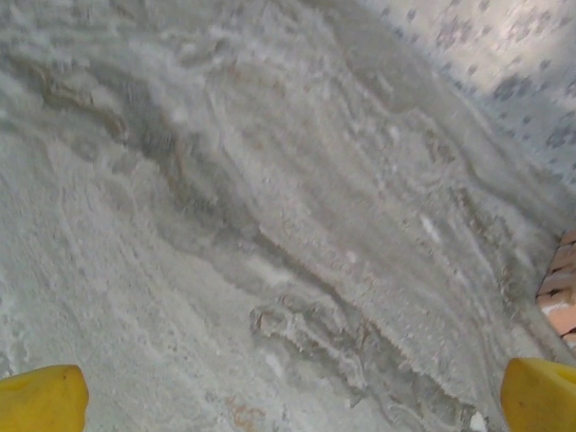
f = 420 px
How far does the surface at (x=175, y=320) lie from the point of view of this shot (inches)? It's about 10.0 in away.
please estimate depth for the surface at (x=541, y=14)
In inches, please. 19.8 in or so.
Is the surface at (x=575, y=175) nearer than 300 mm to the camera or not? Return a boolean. False
